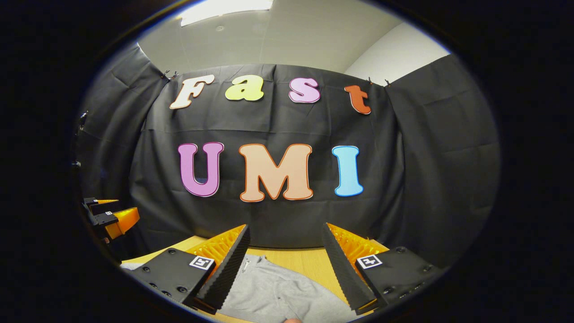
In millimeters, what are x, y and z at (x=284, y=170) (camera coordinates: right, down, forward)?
(-17, 29, 706)

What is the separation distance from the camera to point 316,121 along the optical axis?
800mm

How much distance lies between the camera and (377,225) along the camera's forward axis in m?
0.676

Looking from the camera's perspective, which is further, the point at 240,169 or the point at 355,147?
the point at 355,147

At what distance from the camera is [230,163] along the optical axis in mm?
688

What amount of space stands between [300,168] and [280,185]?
14.1 centimetres

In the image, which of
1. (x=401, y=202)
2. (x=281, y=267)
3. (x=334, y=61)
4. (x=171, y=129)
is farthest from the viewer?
(x=334, y=61)

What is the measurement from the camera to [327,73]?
0.931m

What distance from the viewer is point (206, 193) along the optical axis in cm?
65.1

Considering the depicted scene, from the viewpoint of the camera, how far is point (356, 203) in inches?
27.20

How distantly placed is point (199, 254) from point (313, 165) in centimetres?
69.7

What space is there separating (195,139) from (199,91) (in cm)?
37.4

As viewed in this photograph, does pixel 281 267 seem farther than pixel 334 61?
No

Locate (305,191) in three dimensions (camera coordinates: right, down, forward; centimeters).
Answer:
(8.7, 14.7, 69.9)

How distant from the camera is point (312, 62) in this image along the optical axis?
2039mm

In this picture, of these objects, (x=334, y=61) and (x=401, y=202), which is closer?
(x=401, y=202)

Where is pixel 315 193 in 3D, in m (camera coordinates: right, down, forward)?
(0.140, 0.162, 0.701)

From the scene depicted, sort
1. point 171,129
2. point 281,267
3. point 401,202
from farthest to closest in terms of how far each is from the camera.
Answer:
1. point 401,202
2. point 171,129
3. point 281,267

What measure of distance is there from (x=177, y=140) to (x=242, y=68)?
2.294 feet

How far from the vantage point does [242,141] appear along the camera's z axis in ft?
2.342

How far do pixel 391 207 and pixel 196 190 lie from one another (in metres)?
1.146

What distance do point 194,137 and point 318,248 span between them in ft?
3.176

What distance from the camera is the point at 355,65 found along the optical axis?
5.845ft
